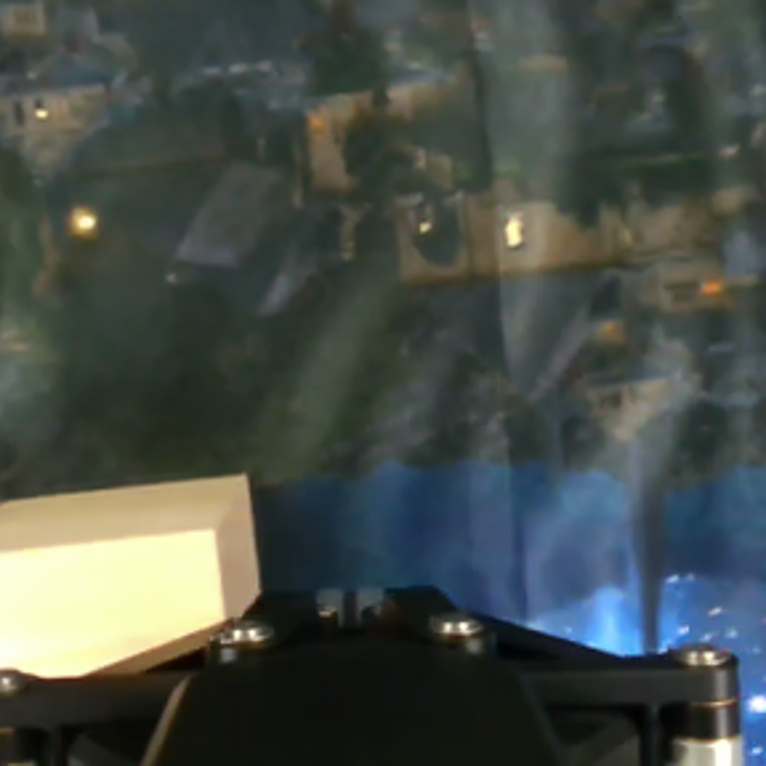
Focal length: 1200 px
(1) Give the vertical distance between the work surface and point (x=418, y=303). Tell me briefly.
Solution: Point (x=418, y=303) is 0.0 cm above the work surface.
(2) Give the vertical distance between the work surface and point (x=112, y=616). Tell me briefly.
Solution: Relative to the work surface, the height of point (x=112, y=616) is 5.7 cm.
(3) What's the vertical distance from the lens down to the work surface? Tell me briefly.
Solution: The lens's height over the work surface is 29.4 cm.
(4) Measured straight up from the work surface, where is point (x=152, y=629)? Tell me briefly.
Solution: Measured up from the work surface, point (x=152, y=629) is at 5.7 cm.
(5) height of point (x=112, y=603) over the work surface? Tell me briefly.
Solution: Relative to the work surface, the height of point (x=112, y=603) is 5.7 cm.
